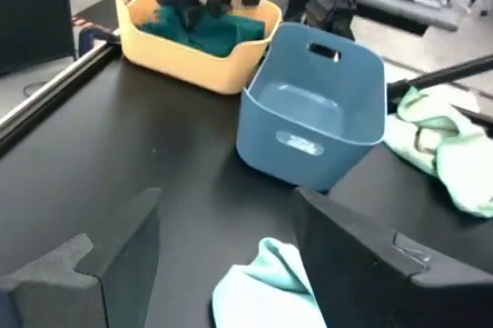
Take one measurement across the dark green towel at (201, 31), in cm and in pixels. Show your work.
True size ≈ 6.0 cm
Endpoints: (199, 49), (204, 13)
Apparent size = √((204 - 199)² + (49 - 13)²) = 36 px
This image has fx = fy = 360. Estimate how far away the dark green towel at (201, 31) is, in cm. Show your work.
Depth = focal length · true size / apparent size = 360 · 6.0 / 36 = 60.0 cm
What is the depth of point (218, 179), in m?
0.496
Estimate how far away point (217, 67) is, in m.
0.585
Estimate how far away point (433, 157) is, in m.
0.582
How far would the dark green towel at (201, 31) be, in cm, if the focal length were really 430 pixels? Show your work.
Depth = focal length · true size / apparent size = 430 · 6.0 / 36 = 71.7 cm
